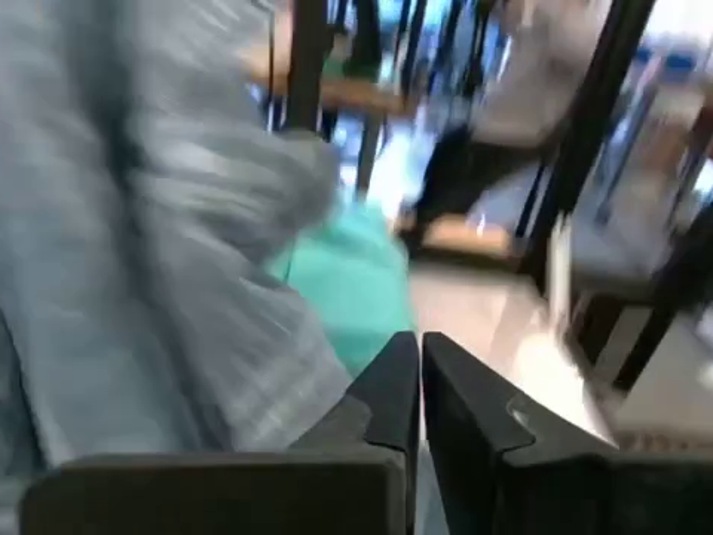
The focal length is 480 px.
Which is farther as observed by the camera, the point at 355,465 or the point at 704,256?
the point at 704,256

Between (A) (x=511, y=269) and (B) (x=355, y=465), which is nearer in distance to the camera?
(B) (x=355, y=465)

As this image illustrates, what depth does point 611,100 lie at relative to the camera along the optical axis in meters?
0.577

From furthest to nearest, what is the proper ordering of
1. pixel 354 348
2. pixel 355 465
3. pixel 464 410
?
pixel 354 348, pixel 464 410, pixel 355 465

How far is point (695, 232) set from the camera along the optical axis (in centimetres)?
68.1

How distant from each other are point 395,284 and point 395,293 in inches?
0.53

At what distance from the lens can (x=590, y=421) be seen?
1.578 feet

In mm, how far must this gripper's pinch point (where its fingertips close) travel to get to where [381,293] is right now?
322

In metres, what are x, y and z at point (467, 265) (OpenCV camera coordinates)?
(0.169, -0.003, 0.728)

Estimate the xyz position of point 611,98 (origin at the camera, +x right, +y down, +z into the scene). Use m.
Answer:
(0.312, -0.207, 0.576)

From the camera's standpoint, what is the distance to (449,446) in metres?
0.079

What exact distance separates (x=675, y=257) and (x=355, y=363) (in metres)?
0.579

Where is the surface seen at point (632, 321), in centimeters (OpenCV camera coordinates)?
(43.2, 8.5, 73.3)

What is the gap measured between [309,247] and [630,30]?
0.448 m

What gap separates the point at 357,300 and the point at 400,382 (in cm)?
34.3

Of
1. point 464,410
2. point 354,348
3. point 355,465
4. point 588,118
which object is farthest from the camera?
point 588,118

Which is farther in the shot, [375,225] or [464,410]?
[375,225]

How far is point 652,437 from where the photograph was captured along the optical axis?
169.5 centimetres

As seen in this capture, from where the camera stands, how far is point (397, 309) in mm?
420

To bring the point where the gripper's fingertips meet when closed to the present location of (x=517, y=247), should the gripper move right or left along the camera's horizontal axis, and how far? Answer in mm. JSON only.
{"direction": "right", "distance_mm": 237}

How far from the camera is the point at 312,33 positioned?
0.551m

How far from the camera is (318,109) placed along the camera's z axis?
594 millimetres

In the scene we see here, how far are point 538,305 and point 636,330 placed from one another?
0.199 meters

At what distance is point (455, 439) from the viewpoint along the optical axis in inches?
2.96

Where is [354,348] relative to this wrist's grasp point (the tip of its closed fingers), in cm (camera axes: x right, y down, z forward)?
(-1.6, 4.7, 29.3)

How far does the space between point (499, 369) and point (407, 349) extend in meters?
0.477

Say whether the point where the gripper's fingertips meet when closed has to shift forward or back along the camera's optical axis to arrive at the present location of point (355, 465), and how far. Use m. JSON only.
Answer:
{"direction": "back", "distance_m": 0.074}
